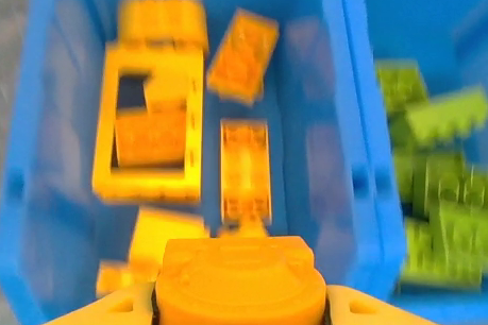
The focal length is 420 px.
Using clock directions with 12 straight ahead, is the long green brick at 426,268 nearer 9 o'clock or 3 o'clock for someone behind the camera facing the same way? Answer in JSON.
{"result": "3 o'clock"}
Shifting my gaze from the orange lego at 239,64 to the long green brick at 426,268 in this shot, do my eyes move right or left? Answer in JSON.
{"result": "right"}
